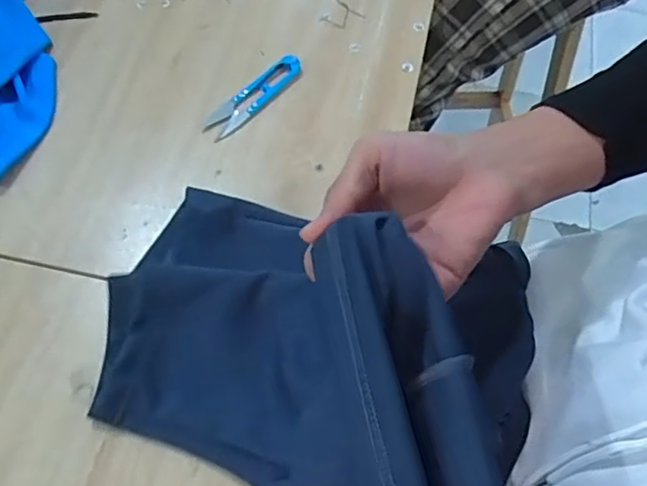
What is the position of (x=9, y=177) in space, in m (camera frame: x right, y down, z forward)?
(-0.279, -0.058, 0.525)

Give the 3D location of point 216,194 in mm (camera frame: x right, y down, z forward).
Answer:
(-92, -42, 509)

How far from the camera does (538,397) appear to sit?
44.1cm

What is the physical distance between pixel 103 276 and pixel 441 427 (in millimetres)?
314

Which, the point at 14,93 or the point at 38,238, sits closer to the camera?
the point at 38,238

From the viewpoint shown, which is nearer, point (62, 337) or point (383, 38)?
point (62, 337)

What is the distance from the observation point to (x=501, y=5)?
0.678 meters

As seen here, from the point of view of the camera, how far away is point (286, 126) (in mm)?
563

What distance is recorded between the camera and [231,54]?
0.606m

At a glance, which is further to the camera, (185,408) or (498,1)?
(498,1)

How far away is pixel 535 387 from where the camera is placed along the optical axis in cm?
44.5

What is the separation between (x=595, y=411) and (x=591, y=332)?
6.9 cm

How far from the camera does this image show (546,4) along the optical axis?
686mm

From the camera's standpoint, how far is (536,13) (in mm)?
689

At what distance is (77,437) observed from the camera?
1.378 feet

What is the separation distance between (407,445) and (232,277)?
225 mm

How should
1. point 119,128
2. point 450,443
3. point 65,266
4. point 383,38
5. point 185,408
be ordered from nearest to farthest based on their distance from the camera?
1. point 450,443
2. point 185,408
3. point 65,266
4. point 119,128
5. point 383,38

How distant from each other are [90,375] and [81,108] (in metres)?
0.267

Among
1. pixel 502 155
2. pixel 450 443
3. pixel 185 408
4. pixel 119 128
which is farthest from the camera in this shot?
pixel 119 128

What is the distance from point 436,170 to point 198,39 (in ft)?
1.204

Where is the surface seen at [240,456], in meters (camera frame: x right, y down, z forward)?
(-0.056, 0.142, 0.393)

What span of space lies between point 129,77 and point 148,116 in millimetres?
54

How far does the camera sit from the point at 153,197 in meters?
0.522
